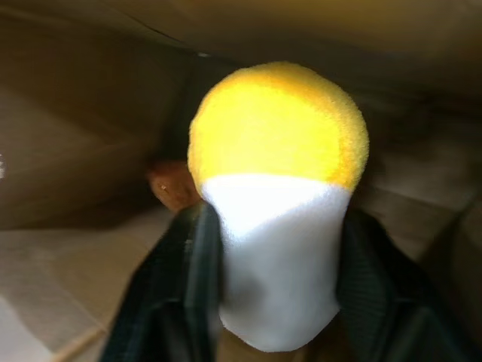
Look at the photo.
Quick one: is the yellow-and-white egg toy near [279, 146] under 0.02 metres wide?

nope

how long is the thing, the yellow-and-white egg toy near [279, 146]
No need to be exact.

around 0.08 metres

